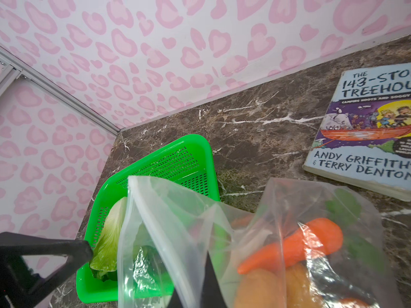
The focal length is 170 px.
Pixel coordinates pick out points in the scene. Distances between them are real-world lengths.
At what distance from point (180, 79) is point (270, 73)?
0.263 meters

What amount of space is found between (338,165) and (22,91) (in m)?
0.940

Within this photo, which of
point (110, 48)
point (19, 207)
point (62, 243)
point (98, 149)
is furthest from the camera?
point (98, 149)

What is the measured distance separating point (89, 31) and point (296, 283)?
65.8 cm

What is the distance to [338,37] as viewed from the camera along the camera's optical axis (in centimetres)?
39.2

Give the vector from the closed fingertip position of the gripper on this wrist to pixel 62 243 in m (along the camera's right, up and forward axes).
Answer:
(-0.110, -0.017, 0.039)

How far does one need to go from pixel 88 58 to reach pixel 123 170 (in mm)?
364

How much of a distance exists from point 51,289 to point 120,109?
68.6cm

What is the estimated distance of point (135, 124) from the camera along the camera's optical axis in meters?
0.759

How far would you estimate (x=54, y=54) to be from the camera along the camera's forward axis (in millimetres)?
531

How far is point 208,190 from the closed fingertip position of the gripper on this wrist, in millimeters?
202

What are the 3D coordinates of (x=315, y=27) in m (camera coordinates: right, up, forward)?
(0.233, 0.252, 0.382)

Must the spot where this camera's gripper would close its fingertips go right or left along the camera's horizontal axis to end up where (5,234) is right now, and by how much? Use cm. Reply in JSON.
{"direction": "left", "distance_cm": 16.3}

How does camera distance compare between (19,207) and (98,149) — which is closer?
(19,207)

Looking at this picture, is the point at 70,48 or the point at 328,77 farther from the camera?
the point at 70,48

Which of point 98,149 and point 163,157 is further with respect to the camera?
point 98,149

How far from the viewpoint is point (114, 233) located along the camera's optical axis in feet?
1.207

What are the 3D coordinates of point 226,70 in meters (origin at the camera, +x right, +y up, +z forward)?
(0.057, 0.221, 0.498)

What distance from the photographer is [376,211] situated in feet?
0.832

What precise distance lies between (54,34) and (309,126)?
0.708 m

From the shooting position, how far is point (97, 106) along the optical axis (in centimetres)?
72.6

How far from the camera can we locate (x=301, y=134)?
0.355 meters

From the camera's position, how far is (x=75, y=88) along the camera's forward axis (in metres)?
0.647

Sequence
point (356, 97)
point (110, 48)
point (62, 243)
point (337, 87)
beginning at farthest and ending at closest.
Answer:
point (110, 48) > point (337, 87) > point (356, 97) > point (62, 243)

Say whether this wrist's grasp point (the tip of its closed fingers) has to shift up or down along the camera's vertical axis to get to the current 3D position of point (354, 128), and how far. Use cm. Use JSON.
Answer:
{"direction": "up", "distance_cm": 8.8}

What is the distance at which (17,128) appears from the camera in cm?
56.3

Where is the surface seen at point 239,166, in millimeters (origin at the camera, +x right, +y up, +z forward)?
(76, -26, 395)
